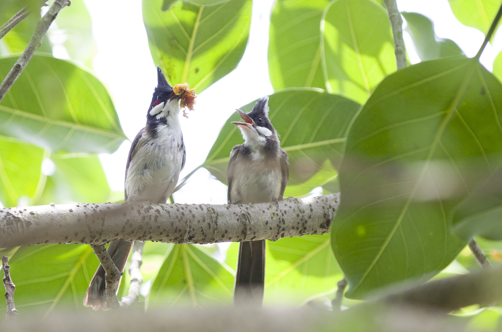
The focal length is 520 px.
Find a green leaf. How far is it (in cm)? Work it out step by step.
Position in the image: (297, 133)
Endpoints: (208, 154), (350, 121)
Span in pixels = sqrt((350 - 208)**2 + (154 - 121)**2) = 146 px
Real span ~ 10.7 cm
Depth = focal length * real span / span in pixels = 520 * 10.7 / 146 = 38.1 cm
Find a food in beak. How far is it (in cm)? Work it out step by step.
Position in the image: (185, 96)
Endpoints: (181, 83), (188, 116)
Span in pixels = sqrt((188 - 181)**2 + (116 - 83)**2) = 34 px
Real span ~ 2.6 cm
Depth = focal length * real span / span in pixels = 520 * 2.6 / 34 = 39.8 cm
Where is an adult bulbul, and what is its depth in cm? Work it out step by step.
Position in the image: (148, 173)
Endpoints: (98, 308), (176, 95)
Span in pixels = sqrt((176 - 98)**2 + (308 - 95)**2) = 227 px
Real span ~ 19.5 cm
Depth = focal length * real span / span in pixels = 520 * 19.5 / 227 = 44.7 cm
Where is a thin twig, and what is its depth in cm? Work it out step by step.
Position in the image: (134, 275)
Endpoints: (129, 306), (140, 241)
Span in pixels = sqrt((140 - 129)**2 + (306 - 241)**2) = 66 px
Real span ~ 4.9 cm
Depth = focal length * real span / span in pixels = 520 * 4.9 / 66 = 38.6 cm
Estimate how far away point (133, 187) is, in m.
0.450
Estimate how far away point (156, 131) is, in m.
0.465
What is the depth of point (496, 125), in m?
0.249
